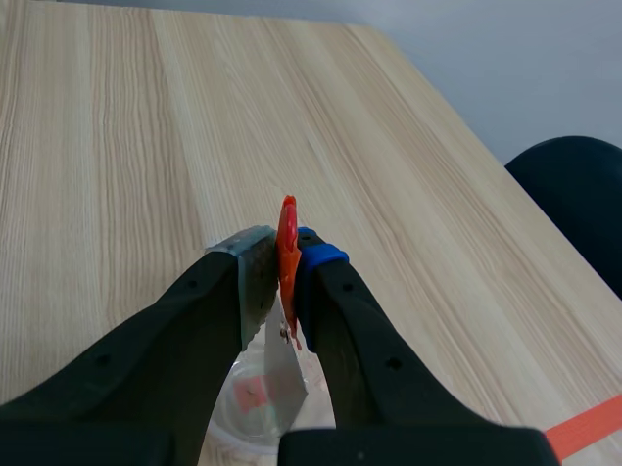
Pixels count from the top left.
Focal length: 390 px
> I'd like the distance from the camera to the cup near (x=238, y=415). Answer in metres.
0.247 m
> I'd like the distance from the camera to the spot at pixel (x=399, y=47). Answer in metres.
0.652 m
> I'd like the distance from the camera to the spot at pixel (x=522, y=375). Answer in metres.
0.310 m
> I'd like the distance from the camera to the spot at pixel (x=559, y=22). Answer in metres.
0.599 m
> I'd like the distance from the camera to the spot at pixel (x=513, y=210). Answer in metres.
0.442 m
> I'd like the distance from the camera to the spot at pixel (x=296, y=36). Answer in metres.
0.593 m
